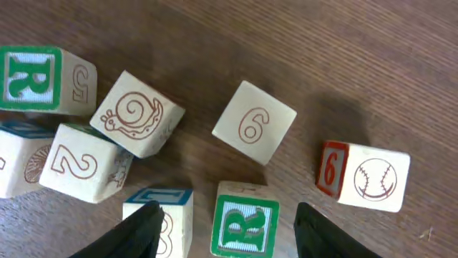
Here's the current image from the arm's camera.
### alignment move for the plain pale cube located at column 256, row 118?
14 millimeters to the right / 30 millimeters up.

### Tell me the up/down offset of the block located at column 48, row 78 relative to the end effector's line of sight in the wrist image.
48 millimeters up.

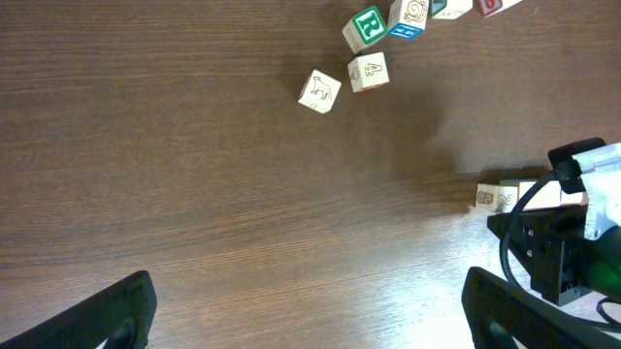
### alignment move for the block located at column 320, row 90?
9 millimeters to the right / 12 millimeters up.

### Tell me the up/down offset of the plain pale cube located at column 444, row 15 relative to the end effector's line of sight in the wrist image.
79 millimeters up.

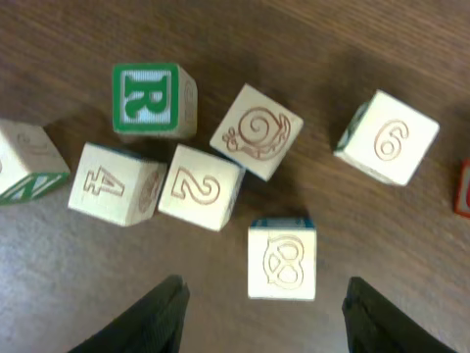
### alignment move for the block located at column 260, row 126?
1 millimeter to the left / 33 millimeters up.

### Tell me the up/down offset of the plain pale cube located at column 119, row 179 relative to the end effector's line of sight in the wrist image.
11 millimeters up.

